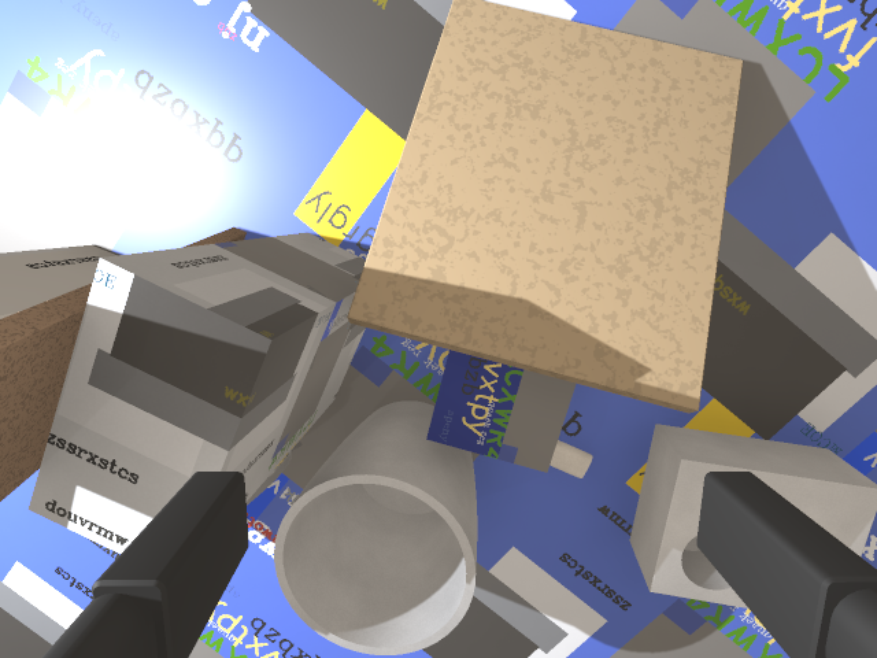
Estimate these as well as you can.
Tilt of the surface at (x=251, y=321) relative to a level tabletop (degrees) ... 89 degrees
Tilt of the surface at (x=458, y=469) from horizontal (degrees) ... 87 degrees
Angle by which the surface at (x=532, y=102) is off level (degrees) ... 30 degrees
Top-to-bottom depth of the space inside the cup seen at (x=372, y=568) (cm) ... 8.7 centimeters
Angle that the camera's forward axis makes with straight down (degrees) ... 14 degrees
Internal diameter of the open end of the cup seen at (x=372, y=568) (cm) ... 7.2 centimeters
